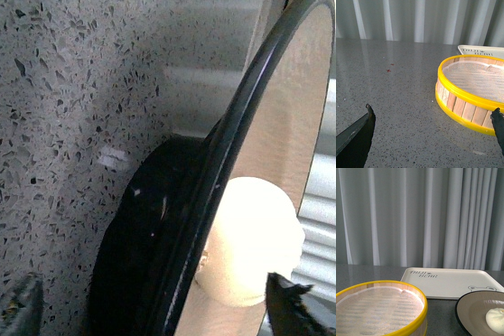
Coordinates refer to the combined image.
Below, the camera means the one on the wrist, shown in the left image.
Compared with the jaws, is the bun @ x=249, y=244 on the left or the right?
Right
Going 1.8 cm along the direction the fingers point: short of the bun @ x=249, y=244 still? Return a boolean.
True
